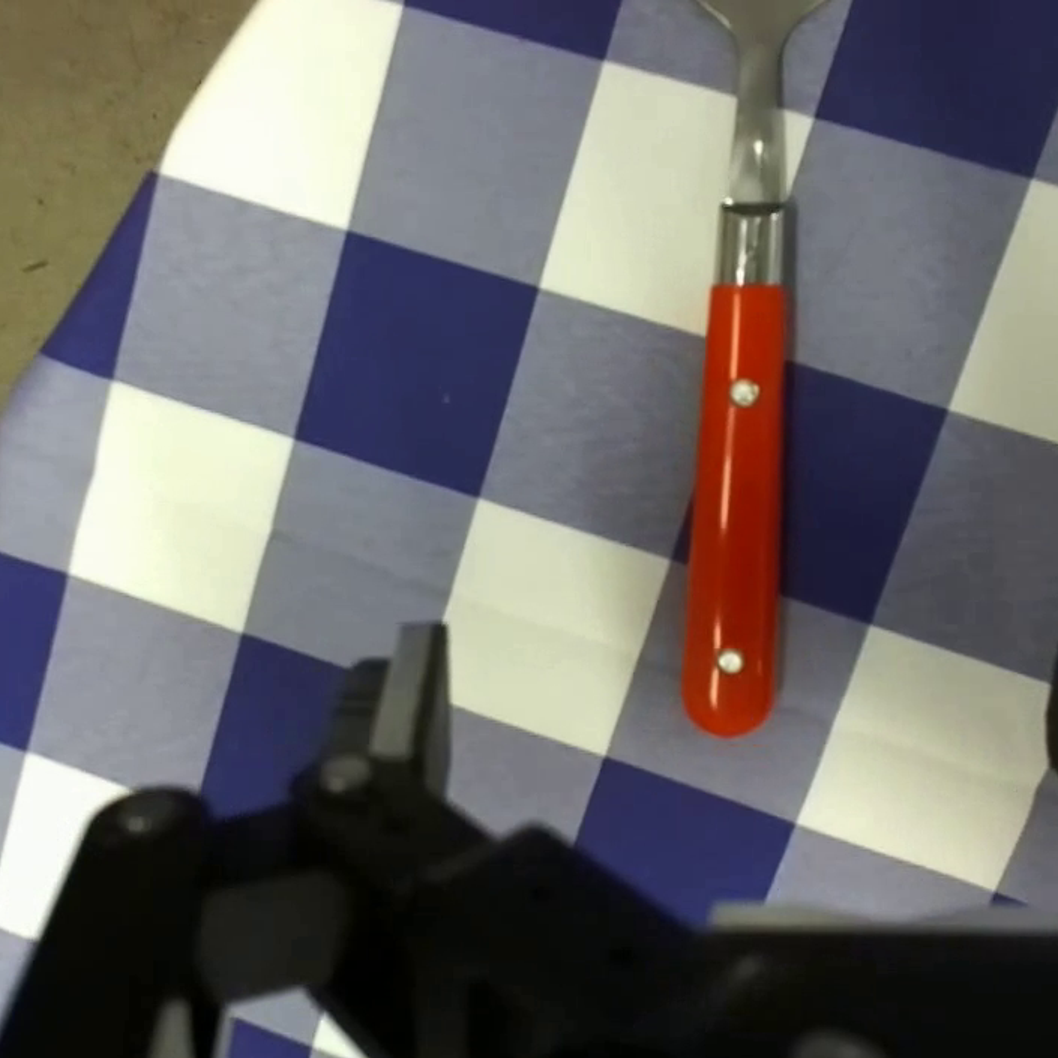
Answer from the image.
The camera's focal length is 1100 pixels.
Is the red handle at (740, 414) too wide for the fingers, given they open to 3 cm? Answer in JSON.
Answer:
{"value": false}
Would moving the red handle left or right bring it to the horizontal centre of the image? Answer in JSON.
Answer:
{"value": "left"}
